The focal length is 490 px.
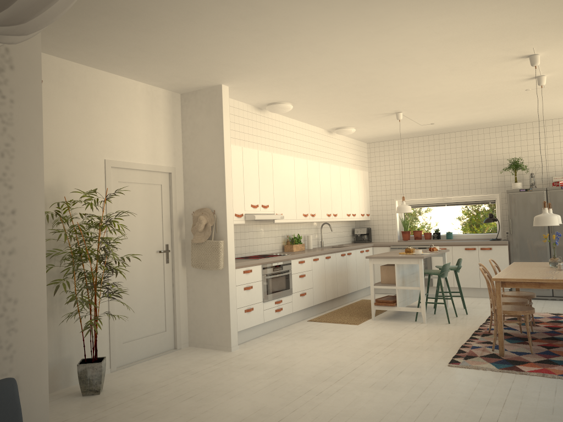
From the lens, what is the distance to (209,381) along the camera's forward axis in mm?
4230

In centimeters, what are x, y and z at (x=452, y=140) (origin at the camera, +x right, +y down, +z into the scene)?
(310, -122, 886)

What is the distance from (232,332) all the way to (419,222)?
205 inches

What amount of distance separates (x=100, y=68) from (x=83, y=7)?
1321mm

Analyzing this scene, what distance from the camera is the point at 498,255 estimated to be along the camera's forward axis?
26.0 ft

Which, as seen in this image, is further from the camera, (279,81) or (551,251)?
(551,251)

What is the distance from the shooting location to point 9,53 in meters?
2.17

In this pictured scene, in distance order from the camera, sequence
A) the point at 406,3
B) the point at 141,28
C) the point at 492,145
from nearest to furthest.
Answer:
the point at 406,3
the point at 141,28
the point at 492,145

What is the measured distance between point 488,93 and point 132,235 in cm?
464

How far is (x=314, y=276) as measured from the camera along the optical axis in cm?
704

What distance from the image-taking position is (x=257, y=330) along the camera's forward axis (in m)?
5.84

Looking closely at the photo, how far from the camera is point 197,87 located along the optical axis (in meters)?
5.42

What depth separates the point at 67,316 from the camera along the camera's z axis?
14.0 feet

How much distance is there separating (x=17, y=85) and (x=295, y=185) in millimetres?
5157

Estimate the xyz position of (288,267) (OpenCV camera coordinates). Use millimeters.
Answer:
(97, 787, 6404)

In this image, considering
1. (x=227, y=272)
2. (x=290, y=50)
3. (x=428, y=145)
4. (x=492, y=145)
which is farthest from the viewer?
(x=428, y=145)

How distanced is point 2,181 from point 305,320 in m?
5.22

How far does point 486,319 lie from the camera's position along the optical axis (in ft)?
20.8

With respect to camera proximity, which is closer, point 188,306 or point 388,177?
point 188,306

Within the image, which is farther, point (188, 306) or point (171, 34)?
point (188, 306)

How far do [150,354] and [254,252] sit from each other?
2134 millimetres

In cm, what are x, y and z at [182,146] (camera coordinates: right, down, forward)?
(-114, -70, 562)

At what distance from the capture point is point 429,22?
3898 millimetres
